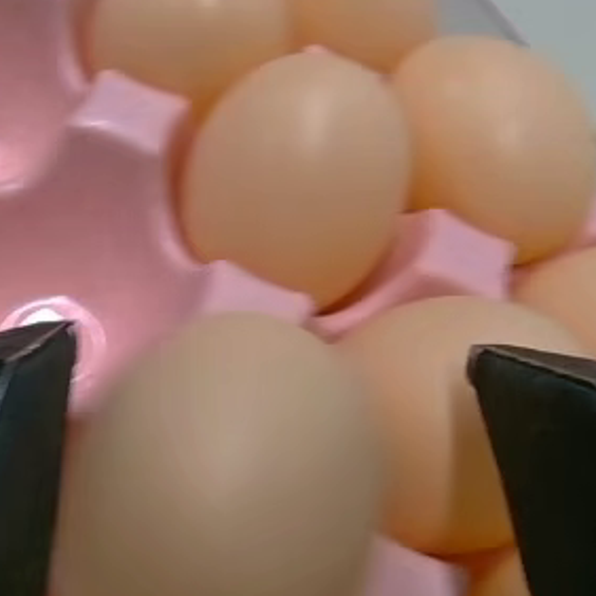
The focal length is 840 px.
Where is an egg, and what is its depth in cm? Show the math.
Pixel: (229, 468)
Edge pixels: (68, 470), (375, 527)
Size in pixels = √((375 − 68)² + (527 − 470)²) = 312 px
Physical size ≈ 3.7 cm
Distance = focal length × physical size / size in pixels = 840 × 3.7 / 312 = 10.0 cm
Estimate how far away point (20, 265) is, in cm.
13.9
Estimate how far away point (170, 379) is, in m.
0.096
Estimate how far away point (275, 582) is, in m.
0.090
